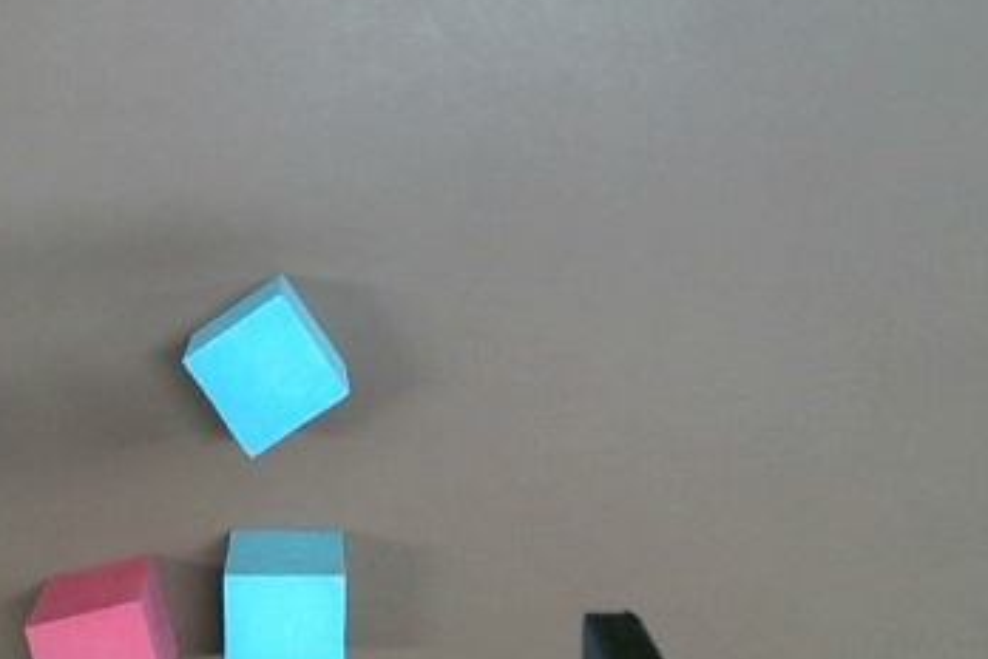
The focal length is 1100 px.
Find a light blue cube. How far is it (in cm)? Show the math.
Location: (262, 362)
Endpoints: (227, 310), (304, 422)
Apparent size = √((304 - 227)² + (422 - 310)²) = 136 px
True size ≈ 6.7 cm
Distance = focal length × true size / apparent size = 1100 × 6.7 / 136 = 54.2 cm
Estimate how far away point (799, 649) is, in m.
0.626
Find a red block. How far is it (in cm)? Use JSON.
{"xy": [97, 632], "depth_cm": 54.9}
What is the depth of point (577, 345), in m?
0.598
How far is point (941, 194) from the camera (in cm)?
59.3
